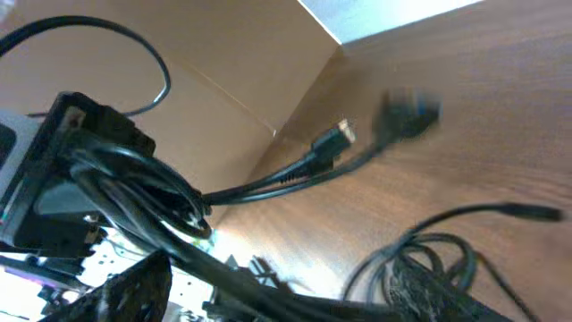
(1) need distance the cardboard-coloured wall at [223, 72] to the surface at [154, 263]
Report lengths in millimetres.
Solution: 916 mm
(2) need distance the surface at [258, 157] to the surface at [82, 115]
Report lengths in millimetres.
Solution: 840 mm
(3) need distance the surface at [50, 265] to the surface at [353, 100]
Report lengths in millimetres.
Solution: 714 mm
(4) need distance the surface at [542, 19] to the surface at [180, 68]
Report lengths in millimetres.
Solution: 845 mm
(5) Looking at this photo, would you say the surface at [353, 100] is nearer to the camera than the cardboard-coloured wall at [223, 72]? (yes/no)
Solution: yes
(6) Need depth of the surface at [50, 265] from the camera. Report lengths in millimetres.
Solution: 409 mm
